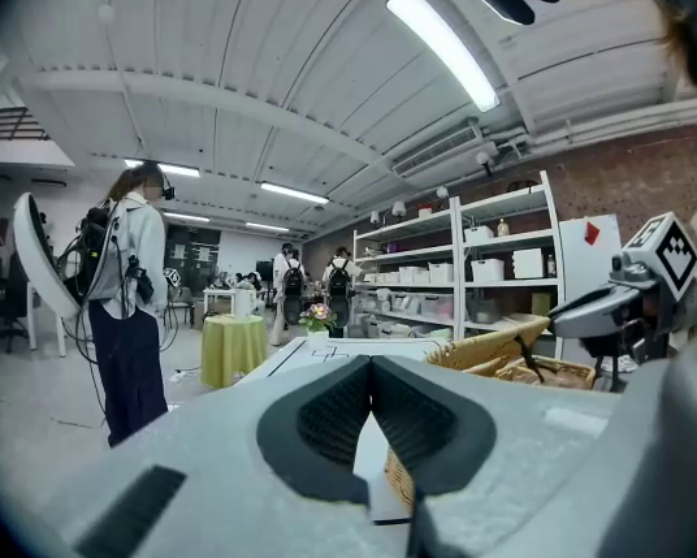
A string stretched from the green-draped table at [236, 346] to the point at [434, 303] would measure 2.05 m.
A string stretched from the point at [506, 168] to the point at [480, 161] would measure 0.65 m.
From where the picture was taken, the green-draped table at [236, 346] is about 1.47 m away.
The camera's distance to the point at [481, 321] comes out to 1.77 m.
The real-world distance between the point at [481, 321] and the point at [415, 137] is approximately 2.30 m.
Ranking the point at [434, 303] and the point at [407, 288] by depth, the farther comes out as the point at [407, 288].
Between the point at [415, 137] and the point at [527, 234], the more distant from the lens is the point at [415, 137].
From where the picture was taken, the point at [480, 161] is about 1.71 m away.
